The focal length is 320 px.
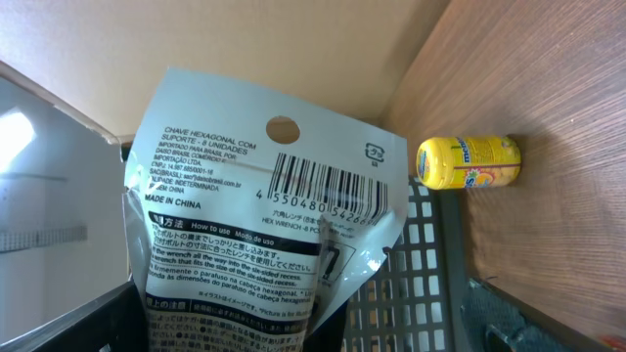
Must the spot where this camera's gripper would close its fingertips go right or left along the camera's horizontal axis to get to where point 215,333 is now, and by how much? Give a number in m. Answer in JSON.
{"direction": "left", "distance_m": 0.025}

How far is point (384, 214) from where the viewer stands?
0.282 ft

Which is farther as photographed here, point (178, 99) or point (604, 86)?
point (604, 86)

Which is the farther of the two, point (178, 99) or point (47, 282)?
point (47, 282)

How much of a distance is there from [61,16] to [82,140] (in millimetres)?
2281

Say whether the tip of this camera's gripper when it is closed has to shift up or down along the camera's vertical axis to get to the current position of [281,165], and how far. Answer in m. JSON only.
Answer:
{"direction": "up", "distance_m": 0.037}

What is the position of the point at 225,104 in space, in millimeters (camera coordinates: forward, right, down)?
(86, -23, -19)

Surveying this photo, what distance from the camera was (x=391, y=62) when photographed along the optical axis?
65.0 centimetres

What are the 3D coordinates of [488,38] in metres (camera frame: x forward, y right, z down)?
(0.371, 0.211, -0.161)

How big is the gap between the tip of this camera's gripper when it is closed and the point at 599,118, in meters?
0.271

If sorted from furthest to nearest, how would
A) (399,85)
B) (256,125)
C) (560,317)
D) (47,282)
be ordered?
(47,282)
(399,85)
(560,317)
(256,125)

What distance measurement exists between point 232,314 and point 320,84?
27.00 inches

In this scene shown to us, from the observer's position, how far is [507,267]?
356mm

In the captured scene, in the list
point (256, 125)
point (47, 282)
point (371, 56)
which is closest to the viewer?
point (256, 125)

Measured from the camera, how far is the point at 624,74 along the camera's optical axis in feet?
0.715

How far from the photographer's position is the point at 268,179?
0.259 feet

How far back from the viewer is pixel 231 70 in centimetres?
64.3

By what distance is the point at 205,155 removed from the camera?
7.9cm

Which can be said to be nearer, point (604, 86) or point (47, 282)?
point (604, 86)

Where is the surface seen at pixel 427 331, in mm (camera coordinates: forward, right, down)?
(428, 160, 213)

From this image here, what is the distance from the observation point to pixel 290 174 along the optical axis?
0.081 meters

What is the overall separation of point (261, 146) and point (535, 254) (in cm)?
33.9

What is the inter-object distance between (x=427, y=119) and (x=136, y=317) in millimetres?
563

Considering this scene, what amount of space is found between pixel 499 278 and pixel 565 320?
9.5 cm

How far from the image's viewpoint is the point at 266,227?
0.077 meters

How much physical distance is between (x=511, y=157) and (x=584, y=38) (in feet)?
0.386

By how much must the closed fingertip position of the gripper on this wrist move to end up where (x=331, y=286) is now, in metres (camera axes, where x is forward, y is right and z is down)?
(-0.003, 0.006, -0.002)
